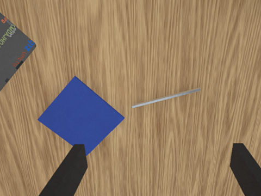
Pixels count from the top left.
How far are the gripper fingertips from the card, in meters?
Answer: 0.190
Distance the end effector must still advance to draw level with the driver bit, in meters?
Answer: 0.093
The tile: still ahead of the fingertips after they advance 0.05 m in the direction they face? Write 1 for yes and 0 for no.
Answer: 1
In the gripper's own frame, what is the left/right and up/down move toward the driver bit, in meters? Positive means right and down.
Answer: (0.009, -0.004)
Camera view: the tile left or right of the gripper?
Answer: left
